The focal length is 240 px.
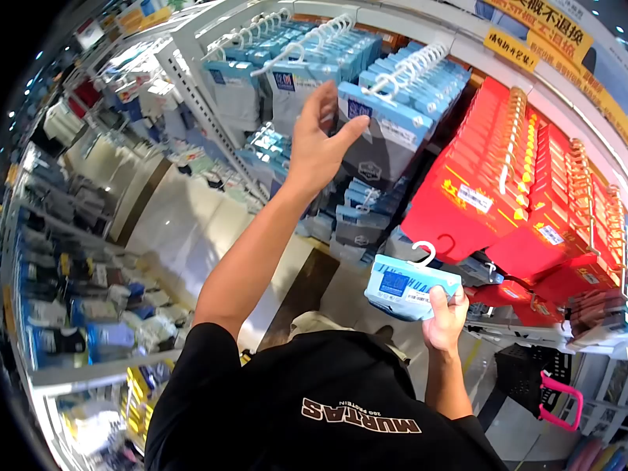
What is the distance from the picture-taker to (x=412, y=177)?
53.5 centimetres

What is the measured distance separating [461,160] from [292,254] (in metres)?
1.356

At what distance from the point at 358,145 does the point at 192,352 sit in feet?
1.196

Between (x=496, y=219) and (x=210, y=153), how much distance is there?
0.884 m

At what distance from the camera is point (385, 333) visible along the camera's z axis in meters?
1.447

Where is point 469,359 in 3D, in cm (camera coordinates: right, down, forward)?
(125.2, 101.9, 147.6)

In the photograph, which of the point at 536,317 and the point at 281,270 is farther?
the point at 281,270

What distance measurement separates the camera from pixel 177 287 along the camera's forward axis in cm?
188.5

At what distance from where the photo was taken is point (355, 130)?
10.57 inches

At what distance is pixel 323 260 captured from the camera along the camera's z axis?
1.595 m

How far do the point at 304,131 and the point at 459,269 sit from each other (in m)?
0.476

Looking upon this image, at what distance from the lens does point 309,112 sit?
268 millimetres

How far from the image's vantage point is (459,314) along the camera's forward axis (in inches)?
11.21

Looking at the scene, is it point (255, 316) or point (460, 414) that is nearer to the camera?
point (460, 414)

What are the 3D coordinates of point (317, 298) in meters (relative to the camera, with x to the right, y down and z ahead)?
(0.016, 0.423, 1.585)

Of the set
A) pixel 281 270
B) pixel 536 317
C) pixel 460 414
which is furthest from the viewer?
pixel 281 270

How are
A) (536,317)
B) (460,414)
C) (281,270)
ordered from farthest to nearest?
(281,270), (536,317), (460,414)

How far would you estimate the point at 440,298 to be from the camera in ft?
0.904

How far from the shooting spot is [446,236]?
31.9 centimetres

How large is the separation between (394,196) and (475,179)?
308 millimetres

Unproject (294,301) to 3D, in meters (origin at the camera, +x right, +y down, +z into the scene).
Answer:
(-0.142, 0.453, 1.622)

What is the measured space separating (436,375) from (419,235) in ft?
0.792
